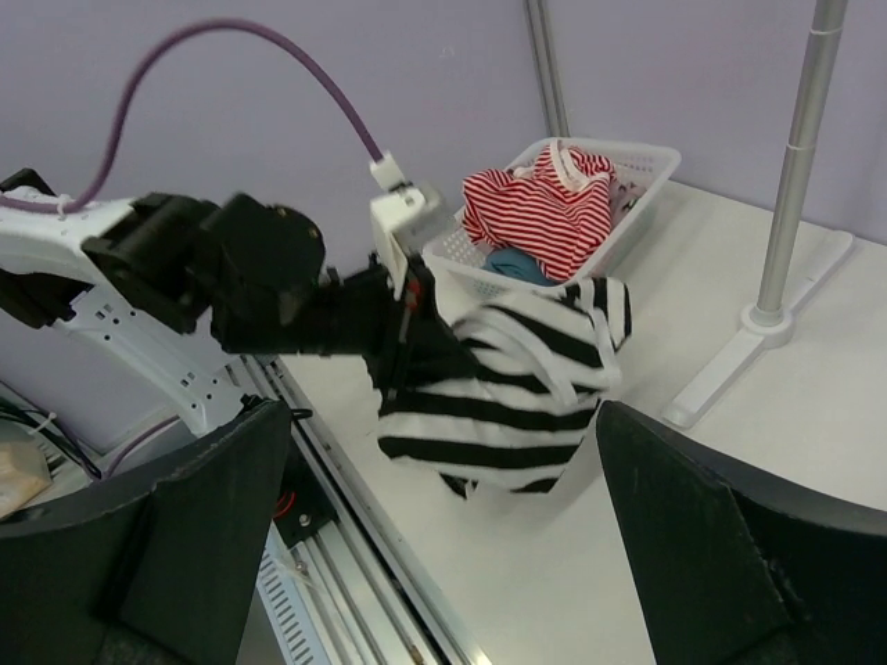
gripper to the black-and-white striped garment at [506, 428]: go left or go right?
Right.

how far do I still have to push forward to be even with the black-and-white striped garment
A rough figure will do.
6 in.

